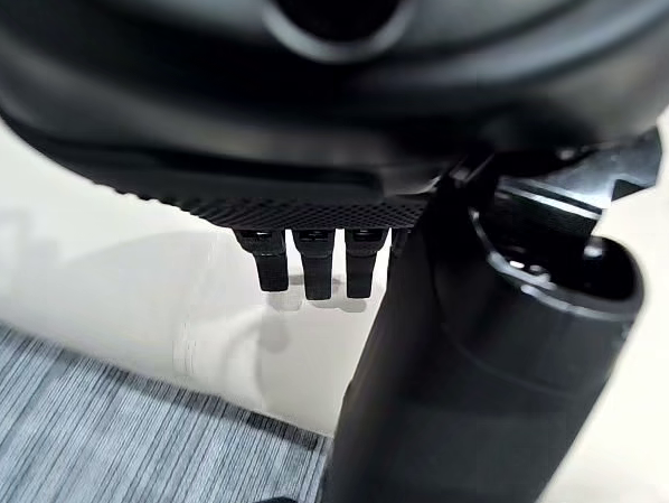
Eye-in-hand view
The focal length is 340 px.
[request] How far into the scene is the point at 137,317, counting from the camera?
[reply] The point at 137,317 sits about 10.0 inches away.
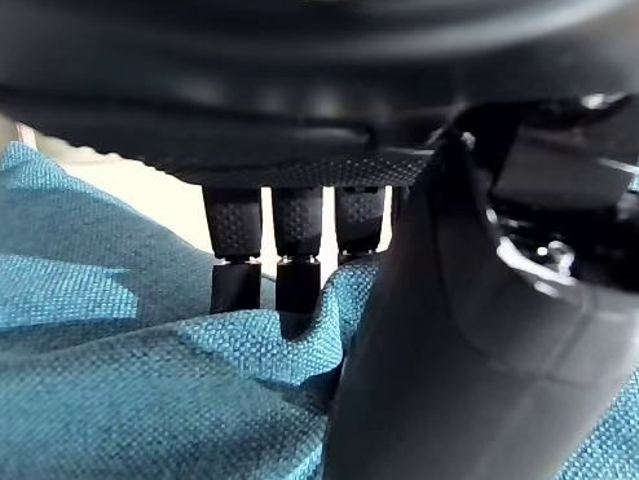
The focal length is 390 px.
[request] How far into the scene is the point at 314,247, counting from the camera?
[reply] The point at 314,247 sits about 5.3 inches away.
